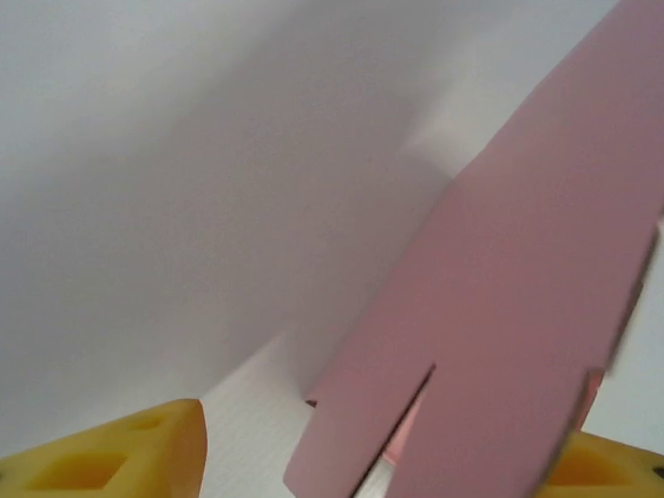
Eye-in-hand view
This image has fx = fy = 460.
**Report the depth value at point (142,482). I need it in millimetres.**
I'd estimate 63 millimetres.

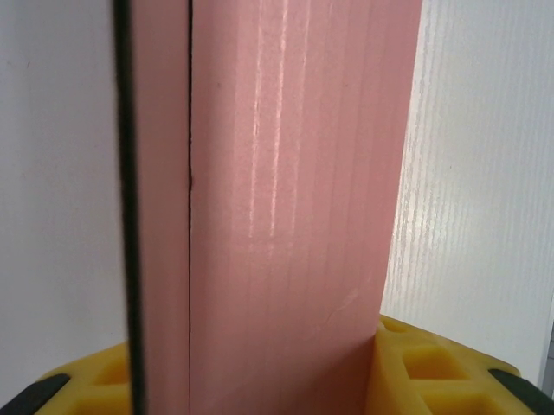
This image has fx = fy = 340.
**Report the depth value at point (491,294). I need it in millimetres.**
I'd estimate 184 millimetres.

